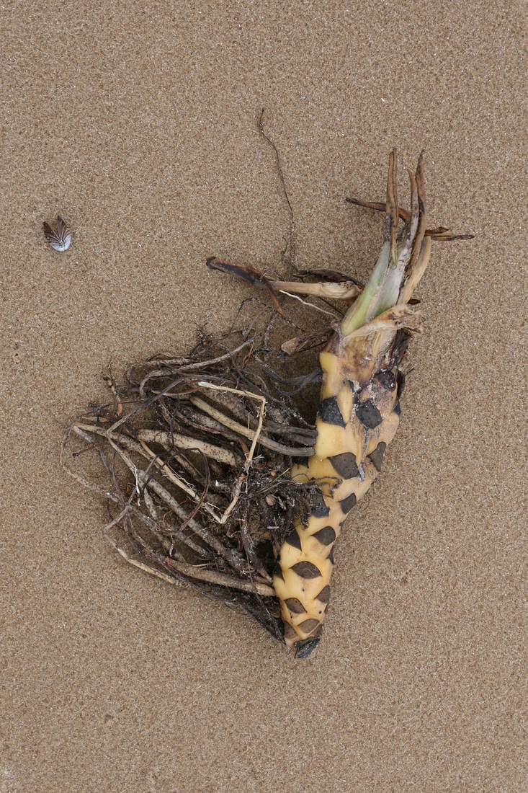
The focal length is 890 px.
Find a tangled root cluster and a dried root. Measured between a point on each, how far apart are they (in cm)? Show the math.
Tangled root cluster: pixel (202, 468), depth ≈ 64.2 cm
Dried root: pixel (256, 440), depth ≈ 59.8 cm
Difference in the image plane ≈ 4.5 cm
Depth difference = 64.2 − 59.8 = 4.4 cm
Total distance = √(difference in the image plane² + depth difference²) = √(4.5² + 4.4²) = 6.3 cm
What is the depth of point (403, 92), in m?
0.657
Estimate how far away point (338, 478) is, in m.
0.602
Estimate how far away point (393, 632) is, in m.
0.662
